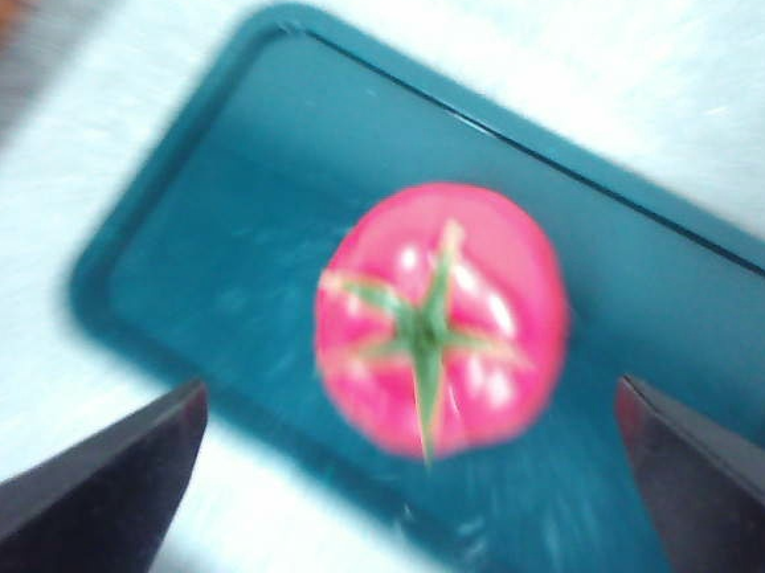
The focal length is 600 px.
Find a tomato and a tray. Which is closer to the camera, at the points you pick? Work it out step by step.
Tomato: pixel (437, 319), depth ≈ 15.4 cm
Tray: pixel (216, 201), depth ≈ 23.4 cm
Comparison: 15.4 < 23.4
Closer: tomato
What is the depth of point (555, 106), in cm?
23.6
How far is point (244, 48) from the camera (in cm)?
24.2
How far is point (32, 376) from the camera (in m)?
0.23
